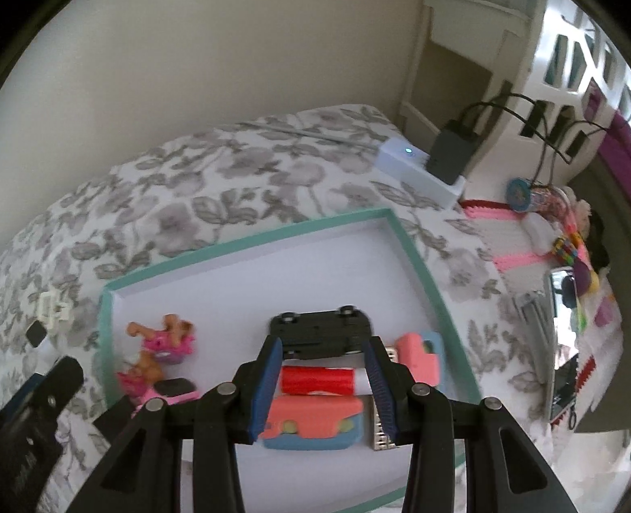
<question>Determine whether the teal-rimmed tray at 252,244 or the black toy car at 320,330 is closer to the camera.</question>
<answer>The black toy car is nearer the lens.</answer>
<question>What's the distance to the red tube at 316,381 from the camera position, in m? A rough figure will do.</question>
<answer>Roughly 0.15 m from the viewpoint.</answer>
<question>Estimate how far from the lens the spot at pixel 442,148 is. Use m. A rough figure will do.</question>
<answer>That's 0.23 m.</answer>
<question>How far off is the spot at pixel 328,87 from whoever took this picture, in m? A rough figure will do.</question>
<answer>Maybe 0.40 m.</answer>
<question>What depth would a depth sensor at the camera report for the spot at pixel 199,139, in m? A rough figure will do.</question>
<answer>Approximately 0.34 m.</answer>
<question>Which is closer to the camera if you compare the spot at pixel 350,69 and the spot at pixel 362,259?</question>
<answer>The closer one is the spot at pixel 362,259.</answer>
